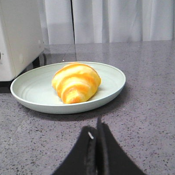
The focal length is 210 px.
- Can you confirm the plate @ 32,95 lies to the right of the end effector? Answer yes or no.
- no
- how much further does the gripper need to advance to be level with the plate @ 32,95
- 24.4 cm
